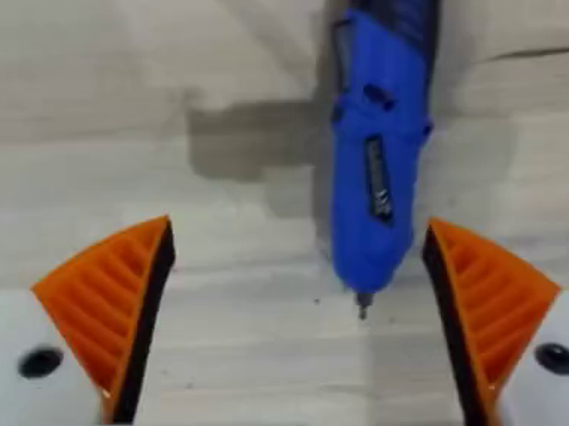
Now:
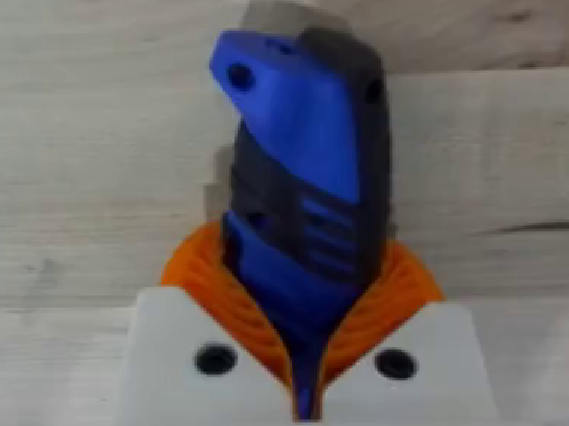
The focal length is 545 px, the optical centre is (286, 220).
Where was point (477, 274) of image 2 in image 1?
[476, 94]
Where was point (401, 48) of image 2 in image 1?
out of view
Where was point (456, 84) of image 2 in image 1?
out of view
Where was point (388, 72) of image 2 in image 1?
out of view
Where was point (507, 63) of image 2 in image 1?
out of view
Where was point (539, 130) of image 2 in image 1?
out of view
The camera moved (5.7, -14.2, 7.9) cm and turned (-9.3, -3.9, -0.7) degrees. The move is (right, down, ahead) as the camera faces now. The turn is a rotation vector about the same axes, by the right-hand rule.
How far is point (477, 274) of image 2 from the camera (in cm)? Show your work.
Match in image 1: (476, 94)
Lens distortion: small
Corrected for the turn = (476, 94) rotated by (9.3, 3.9, 0.7) degrees = (533, -6)
Disparity in y = -6 − 274 = -280 px
Pixels from centre = -6 − 220 = -226 px
Depth = (focal length × move down − pixels from centre × move ahead) / disparity = (545 × (-14.2) − (-226) × 7.9) / (-280) = (-7739 − (-1785.4)) / (-280) = -5953.6 / (-280) = 21.3 cm
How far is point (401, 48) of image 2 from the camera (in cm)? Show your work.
Match in image 1: out of view, so can't triangulate
Depth by eye ≈ 16.7 cm
